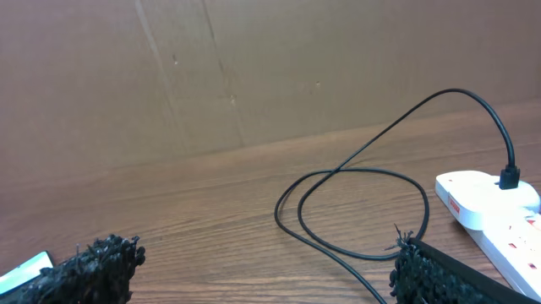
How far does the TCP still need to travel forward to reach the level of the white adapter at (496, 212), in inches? 5.4 inches
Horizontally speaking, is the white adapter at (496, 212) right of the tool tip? yep
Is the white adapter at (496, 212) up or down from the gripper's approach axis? down
